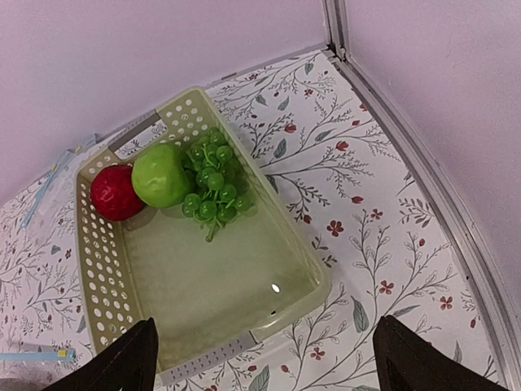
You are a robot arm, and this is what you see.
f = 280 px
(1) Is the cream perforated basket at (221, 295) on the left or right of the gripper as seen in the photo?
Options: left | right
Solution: left
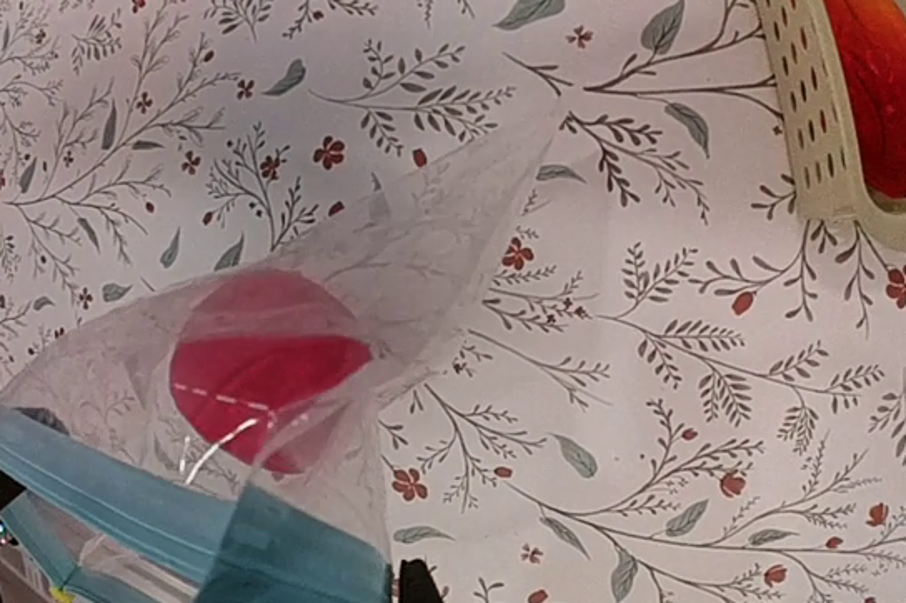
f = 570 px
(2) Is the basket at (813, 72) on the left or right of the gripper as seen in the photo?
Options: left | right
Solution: right
